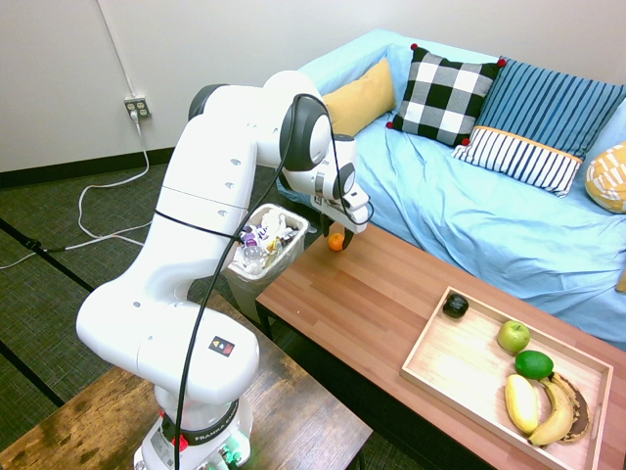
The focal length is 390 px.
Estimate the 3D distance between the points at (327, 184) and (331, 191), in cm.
1.9
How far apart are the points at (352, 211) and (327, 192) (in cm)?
12.8
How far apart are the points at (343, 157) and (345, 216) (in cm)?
19.4
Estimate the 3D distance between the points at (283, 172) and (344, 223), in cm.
26.0
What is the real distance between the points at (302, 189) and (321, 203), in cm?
19.3
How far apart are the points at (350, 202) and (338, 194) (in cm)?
9.7
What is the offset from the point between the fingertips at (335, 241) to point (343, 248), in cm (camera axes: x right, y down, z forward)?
2.1, 2.0, -3.6
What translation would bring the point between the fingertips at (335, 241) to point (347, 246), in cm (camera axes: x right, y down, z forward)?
3.3, 1.4, -3.6
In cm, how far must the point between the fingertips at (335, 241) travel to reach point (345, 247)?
5.2
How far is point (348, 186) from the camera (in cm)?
95.0
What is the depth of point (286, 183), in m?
0.96
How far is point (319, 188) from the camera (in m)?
0.94
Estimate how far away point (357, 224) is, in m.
1.05
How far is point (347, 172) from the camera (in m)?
0.93
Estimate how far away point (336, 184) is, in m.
0.92
